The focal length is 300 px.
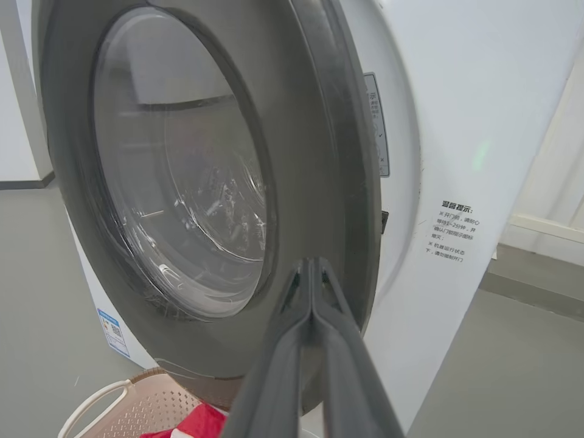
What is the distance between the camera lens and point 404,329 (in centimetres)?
27.4

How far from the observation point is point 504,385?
63.6cm

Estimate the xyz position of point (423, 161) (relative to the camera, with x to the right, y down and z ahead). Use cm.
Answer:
(9.8, -4.3, 22.4)

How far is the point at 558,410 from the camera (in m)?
0.580

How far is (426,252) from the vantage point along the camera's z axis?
0.794 ft

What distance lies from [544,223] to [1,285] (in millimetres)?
1664

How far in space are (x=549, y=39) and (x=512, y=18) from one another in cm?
2.4

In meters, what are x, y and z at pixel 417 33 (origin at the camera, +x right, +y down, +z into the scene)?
(0.082, -0.121, 0.200)

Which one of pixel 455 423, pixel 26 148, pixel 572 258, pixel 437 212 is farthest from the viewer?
pixel 26 148

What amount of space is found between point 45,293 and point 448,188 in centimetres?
99.8

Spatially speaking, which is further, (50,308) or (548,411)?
(50,308)

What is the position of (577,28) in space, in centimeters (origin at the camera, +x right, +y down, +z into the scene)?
(15.9, -10.7, 16.2)

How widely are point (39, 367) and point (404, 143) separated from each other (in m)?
0.799

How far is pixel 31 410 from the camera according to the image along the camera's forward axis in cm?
51.4

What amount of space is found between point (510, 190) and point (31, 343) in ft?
2.984

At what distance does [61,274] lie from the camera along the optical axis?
87.8 centimetres

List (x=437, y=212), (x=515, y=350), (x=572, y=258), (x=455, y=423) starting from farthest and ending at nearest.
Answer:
(x=572, y=258) → (x=515, y=350) → (x=455, y=423) → (x=437, y=212)

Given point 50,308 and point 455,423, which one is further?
point 50,308

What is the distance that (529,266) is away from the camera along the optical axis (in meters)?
1.003

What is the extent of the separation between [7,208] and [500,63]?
65.88 inches

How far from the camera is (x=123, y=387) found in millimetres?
423

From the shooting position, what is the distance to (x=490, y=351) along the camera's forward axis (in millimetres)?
726
